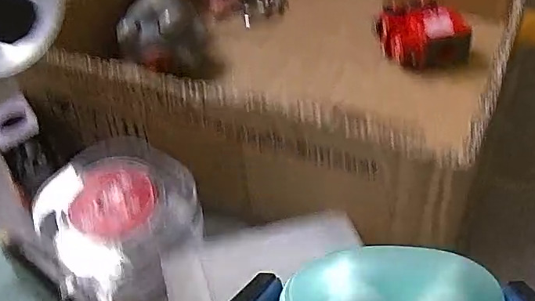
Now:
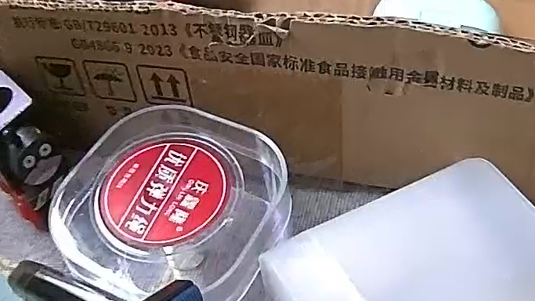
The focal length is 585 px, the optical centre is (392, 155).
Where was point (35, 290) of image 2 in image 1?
[20, 260]
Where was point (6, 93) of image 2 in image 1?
[21, 116]
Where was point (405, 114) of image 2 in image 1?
[287, 172]
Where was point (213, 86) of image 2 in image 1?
[161, 131]
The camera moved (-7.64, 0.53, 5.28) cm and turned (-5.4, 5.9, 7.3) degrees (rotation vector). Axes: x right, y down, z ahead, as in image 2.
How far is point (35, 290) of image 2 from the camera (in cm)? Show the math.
Match in image 1: (20, 260)
Lens distortion: too large to triangulate
Depth by eye ~ 16.1 cm
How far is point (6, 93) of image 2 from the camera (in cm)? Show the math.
Match in image 1: (21, 116)
Lens distortion: too large to triangulate
Depth by eye ~ 19.1 cm
